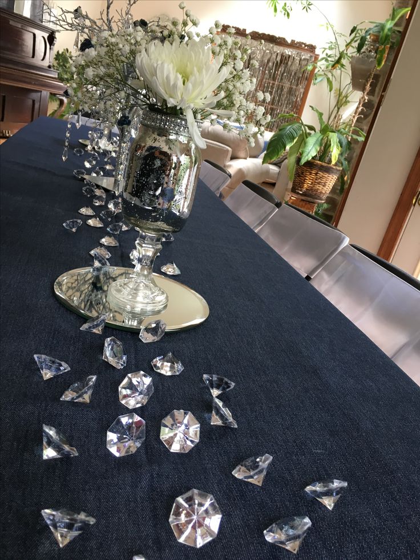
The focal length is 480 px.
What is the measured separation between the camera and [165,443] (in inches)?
20.1

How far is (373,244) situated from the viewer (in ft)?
13.6

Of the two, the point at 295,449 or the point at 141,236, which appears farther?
the point at 141,236

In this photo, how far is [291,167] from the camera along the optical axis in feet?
15.4

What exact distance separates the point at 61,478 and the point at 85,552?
0.08 metres

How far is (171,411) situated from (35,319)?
0.84 ft

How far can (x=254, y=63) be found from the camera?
117 centimetres

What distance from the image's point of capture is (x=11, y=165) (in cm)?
165

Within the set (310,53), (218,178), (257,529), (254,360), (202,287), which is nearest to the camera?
(257,529)

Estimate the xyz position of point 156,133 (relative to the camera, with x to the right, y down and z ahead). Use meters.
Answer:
(-0.08, -0.22, 0.73)

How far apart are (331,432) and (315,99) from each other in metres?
9.42

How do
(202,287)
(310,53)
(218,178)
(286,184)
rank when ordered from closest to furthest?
1. (202,287)
2. (218,178)
3. (286,184)
4. (310,53)

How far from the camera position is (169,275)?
1011 mm

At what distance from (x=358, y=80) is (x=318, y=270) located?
4.28m

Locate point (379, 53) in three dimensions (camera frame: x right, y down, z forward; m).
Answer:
(1.59, -2.13, 4.50)

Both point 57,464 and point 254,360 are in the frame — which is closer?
point 57,464

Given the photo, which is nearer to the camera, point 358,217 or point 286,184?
point 358,217

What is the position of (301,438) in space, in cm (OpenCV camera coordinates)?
(11, 19, 59)

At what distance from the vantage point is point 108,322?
28.5 inches

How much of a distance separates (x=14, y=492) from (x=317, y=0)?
9768 millimetres

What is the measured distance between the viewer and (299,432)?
0.60m

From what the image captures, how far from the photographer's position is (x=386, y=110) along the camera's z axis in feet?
12.9

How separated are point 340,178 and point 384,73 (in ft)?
3.65
